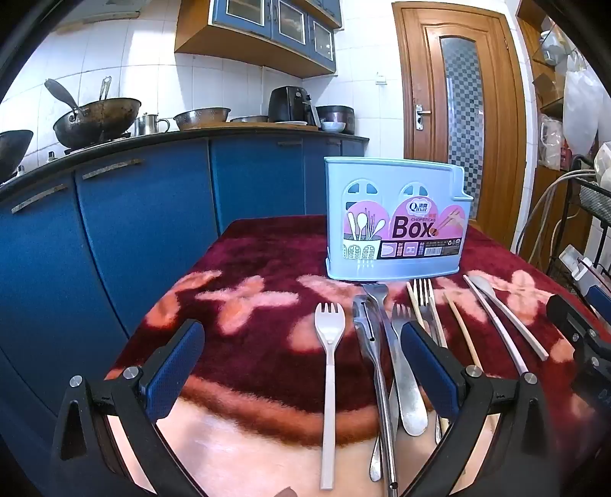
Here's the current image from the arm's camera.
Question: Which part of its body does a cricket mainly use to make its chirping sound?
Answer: A cricket chirps by rubbing its wings together.

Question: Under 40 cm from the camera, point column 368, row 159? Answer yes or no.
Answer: Yes

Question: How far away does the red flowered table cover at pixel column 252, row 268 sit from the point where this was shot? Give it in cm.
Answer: 30.7 cm

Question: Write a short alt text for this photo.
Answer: A robot gripper reaches over cutlery laid out on a table in a kitchen.

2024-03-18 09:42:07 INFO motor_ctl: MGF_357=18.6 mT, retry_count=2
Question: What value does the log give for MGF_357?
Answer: 18.6 mT

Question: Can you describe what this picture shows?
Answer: Seen between two gripper jaws, a flowered cloth holds forks and other utensils in front of a plastic box, with cabinets, pans and a door behind.

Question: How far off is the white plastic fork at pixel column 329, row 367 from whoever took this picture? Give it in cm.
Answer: 14.9 cm

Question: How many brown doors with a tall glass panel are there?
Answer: Just one

